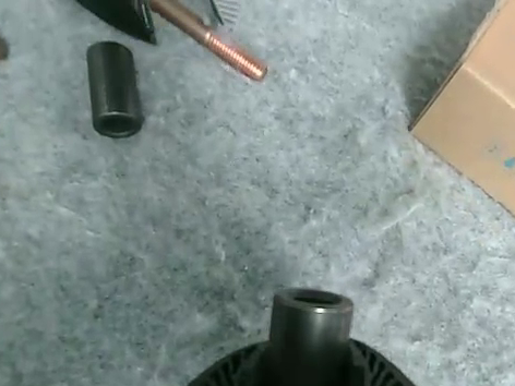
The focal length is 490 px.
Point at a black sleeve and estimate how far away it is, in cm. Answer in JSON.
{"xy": [309, 328], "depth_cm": 11.1}
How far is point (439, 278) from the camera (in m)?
0.224
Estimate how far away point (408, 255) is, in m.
0.223
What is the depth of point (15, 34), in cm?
20.0
